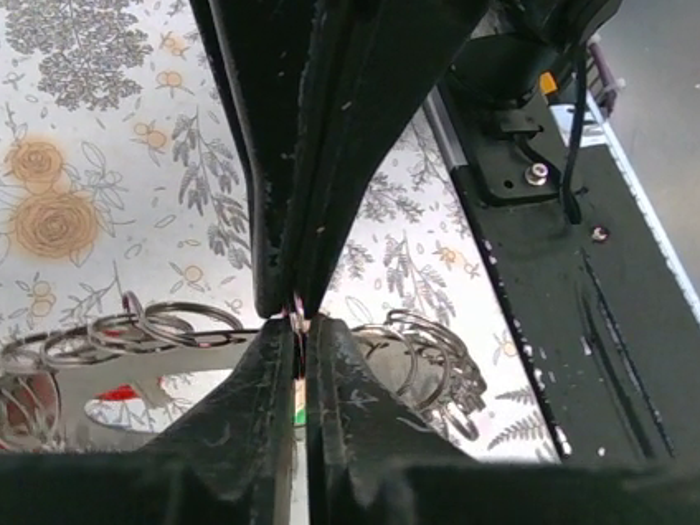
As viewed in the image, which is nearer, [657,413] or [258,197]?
[258,197]

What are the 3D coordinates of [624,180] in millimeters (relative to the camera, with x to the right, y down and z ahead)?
(182, -54, 477)

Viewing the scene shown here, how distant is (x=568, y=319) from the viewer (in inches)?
16.42

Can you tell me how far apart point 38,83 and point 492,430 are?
1.057 feet

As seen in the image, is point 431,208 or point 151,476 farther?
point 431,208

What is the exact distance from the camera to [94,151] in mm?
393

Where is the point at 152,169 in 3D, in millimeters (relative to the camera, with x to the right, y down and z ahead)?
(-112, -53, 397)

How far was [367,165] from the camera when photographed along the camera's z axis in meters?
0.118

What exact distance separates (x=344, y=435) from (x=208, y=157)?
34.6 centimetres

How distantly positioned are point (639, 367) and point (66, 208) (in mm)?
330

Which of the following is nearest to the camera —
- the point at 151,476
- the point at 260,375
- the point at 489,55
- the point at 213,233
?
the point at 151,476

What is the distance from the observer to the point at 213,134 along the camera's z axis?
0.418m

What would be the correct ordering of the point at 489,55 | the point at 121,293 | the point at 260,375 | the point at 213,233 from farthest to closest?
the point at 489,55, the point at 213,233, the point at 121,293, the point at 260,375

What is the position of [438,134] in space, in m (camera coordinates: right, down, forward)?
(0.057, -0.083, 0.462)

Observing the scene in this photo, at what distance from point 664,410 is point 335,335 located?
0.335 metres

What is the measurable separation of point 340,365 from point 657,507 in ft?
0.258

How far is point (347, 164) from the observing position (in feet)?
0.383

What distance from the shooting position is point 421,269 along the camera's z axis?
410 millimetres

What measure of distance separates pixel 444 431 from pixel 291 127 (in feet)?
0.930

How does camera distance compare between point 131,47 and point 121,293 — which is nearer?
point 121,293

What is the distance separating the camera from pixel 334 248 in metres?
0.132

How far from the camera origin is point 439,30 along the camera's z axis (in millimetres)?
98

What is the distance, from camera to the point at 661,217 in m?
0.473
